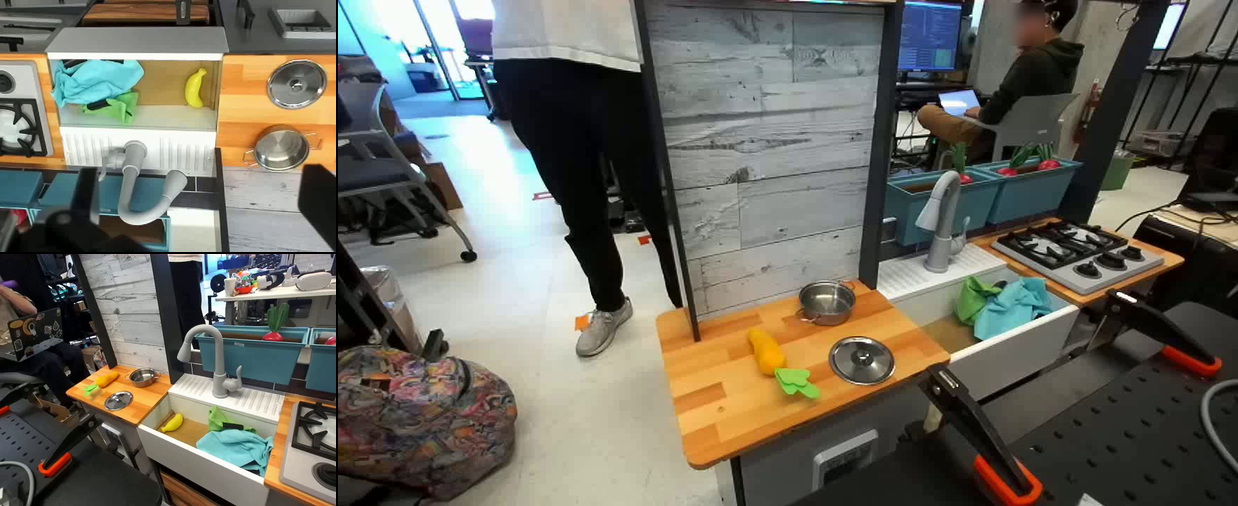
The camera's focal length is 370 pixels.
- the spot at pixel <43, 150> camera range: 84.3 centimeters.
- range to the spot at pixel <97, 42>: 79.6 centimeters.
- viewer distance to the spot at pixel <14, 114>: 78.6 centimeters.
